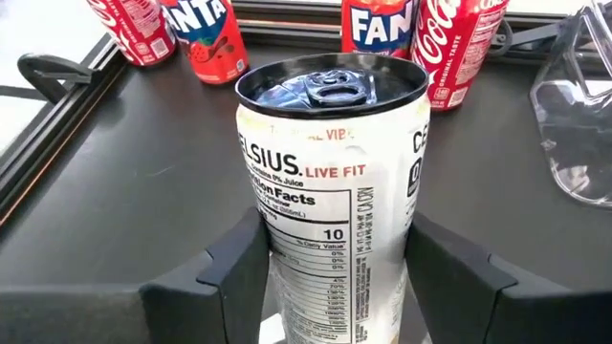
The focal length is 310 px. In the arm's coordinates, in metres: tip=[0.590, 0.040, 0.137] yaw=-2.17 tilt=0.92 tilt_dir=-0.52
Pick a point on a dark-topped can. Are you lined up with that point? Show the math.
Dark-topped can: at (332, 118)
Spot straight below the gripper: (337, 229)
Error right in the image ≈ 0.001 m
Error up in the image ≈ 0.004 m
Image right, in the arm's axes = (cos(yaw), sin(yaw)) = (cos(-2.17), sin(-2.17)) = (-0.564, -0.826)
Image up, in the arm's axes = (-sin(yaw), cos(yaw)) = (0.826, -0.564)
Move = error right × image right + error up × image up = 0.001 × (-0.564, -0.826) + 0.004 × (0.826, -0.564) = (0.003, -0.003) m
Target = tip + move = (0.590, 0.040) + (0.003, -0.003) = (0.593, 0.037) m
Length of the move = √(0.003² + (-0.003)²) = 0.004 m
Lined up (within 0.02 m)? 0.004 < 0.02, so yes
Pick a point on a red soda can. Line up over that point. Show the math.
Red soda can: at (143, 33)
Spot straight below the gripper: (337, 229)
Error right in the image ≈ -0.178 m
Error up in the image ≈ 0.233 m
Image right, in the arm's axes = (cos(yaw), sin(yaw)) = (cos(-2.17), sin(-2.17)) = (-0.564, -0.826)
Image up, in the arm's axes = (-sin(yaw), cos(yaw)) = (0.826, -0.564)
Move = error right × image right + error up × image up = -0.178 × (-0.564, -0.826) + 0.233 × (0.826, -0.564) = (0.293, 0.016) m
Target = tip + move = (0.590, 0.040) + (0.293, 0.016) = (0.883, 0.056) m
Length of the move = √(0.293² + 0.016²) = 0.293 m
Already lined up (within 0.02 m)? 0.293 ≥ 0.02, so no
